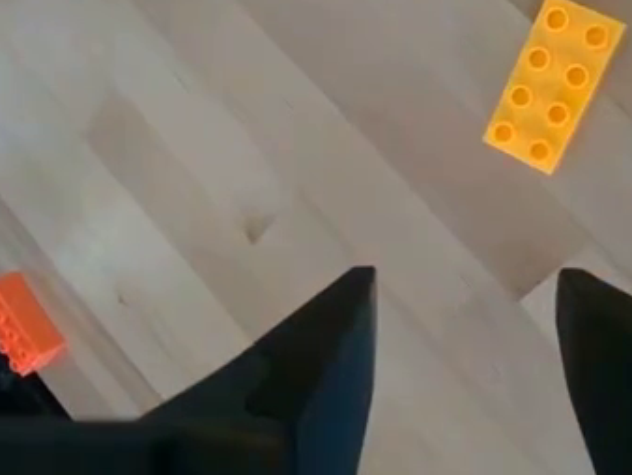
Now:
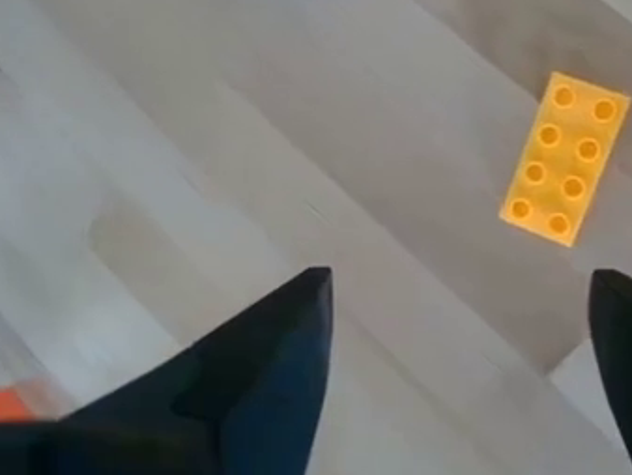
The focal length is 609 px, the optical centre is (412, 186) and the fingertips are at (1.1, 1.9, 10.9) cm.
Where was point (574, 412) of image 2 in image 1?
[542, 338]
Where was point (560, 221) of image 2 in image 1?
[541, 148]
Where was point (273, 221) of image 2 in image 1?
[263, 128]
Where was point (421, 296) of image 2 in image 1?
[402, 213]
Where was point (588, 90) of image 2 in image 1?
[581, 14]
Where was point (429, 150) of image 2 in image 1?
[418, 66]
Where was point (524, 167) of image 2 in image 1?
[510, 90]
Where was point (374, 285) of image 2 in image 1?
[357, 198]
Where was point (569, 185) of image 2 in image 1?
[554, 111]
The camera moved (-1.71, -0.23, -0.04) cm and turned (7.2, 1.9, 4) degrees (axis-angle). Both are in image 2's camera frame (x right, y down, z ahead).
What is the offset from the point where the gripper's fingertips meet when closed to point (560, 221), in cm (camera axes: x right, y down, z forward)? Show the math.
Match in image 1: (541, 148)
Lens distortion: small
With the camera's turn undone = (541, 148) rotated by (-7.2, -1.9, -4) degrees = (520, 216)
Parallax in x = 520 − 560 = -40 px
Pixels from centre = 520 − 412 = 108 px
Depth = (focal length × move right − pixels from centre × move ahead) / parallax = (609 × (-1.71) − 108 × (-0.04)) / (-40) = (-1041.39 − (-4.32)) / (-40) = -1037.07 / (-40) = 25.9 cm
Right of the camera = (x − centre x) × depth / focal length = (560 − 412) × 25.9 / 609 = 6.3 cm
Down from the camera = (y − centre y) × depth / focal length = (221 − 186) × 25.9 / 609 = 1.5 cm
From the fingertips = (right, down, depth) − fingertips = (6.3, 1.5, 25.9) − (1.1, 1.9, 10.9) = (5.2, -0.4, 15.0) cm
If I closed now, would that point be between the fingertips? no
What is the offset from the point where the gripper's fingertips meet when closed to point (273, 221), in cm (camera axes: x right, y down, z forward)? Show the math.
Match in image 1: (263, 128)
Lens distortion: small
With the camera's turn undone = (263, 128) rotated by (-7.2, -1.9, -4) degrees = (241, 216)
Parallax in x = 241 − 273 = -32 px
Pixels from centre = 241 − 412 = -171 px
Depth = (focal length × move right − pixels from centre × move ahead) / parallax = (609 × (-1.71) − (-171) × (-0.04)) / (-32) = (-1041.39 − 6.84) / (-32) = -1048.23 / (-32) = 32.8 cm
Right of the camera = (x − centre x) × depth / focal length = (273 − 412) × 32.8 / 609 = -7.5 cm
Down from the camera = (y − centre y) × depth / focal length = (221 − 186) × 32.8 / 609 = 1.9 cm
From the fingertips = (right, down, depth) − fingertips = (-7.5, 1.9, 32.8) − (1.1, 1.9, 10.9) = (-8.6, 0.0, 21.9) cm
If I closed now, would that point be between the fingertips? no
